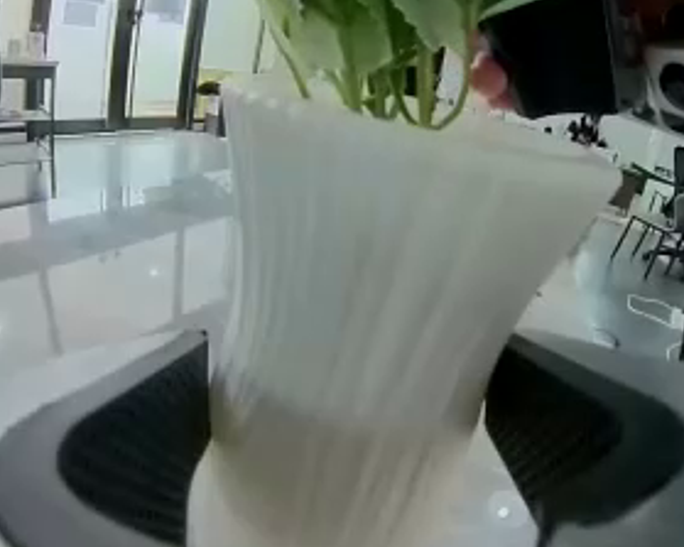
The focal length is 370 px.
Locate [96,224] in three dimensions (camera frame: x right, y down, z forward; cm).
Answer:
(-31.6, -4.6, 43.1)

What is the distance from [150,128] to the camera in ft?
10.672

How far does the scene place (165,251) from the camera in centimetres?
42.8

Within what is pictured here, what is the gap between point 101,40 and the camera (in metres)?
2.403

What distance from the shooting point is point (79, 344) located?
11.18 inches

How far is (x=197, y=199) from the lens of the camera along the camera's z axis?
55.7cm

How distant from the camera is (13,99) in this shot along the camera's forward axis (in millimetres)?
2082

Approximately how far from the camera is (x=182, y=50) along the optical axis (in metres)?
3.043

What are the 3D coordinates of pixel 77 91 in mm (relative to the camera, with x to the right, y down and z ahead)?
(-2316, -1398, 2508)

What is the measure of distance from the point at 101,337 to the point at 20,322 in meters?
0.076

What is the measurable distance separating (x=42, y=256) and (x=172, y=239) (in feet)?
0.510

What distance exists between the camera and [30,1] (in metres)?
1.769

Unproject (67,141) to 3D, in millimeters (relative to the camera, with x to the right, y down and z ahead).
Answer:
(-2318, -953, 2545)

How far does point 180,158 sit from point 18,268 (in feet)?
9.461

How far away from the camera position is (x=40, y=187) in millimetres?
1874
